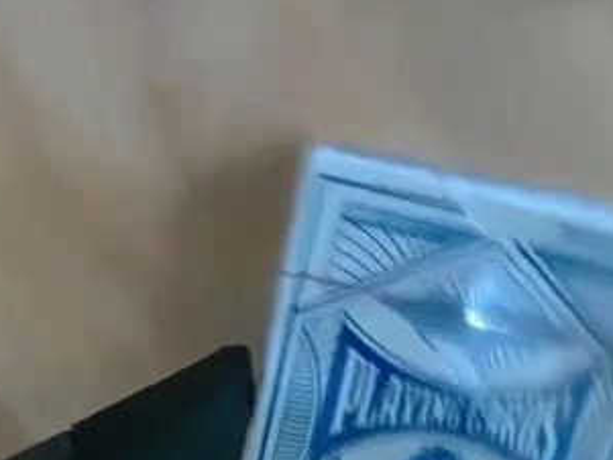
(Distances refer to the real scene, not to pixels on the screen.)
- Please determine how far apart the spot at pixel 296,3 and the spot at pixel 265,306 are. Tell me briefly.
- Looks like 5.3 cm.
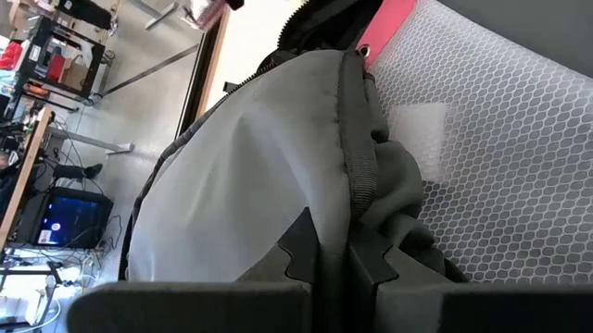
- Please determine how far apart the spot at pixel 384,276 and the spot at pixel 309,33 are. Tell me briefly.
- Looks like 23.2 cm.
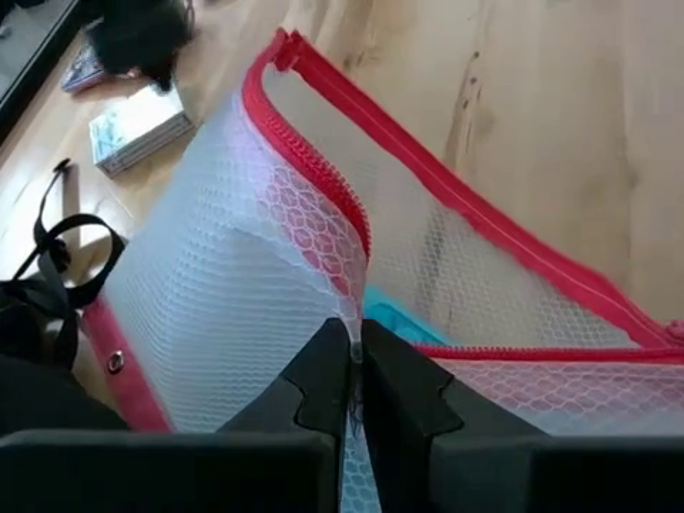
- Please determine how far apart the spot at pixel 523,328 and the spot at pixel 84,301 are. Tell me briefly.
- Looks like 28.3 cm.
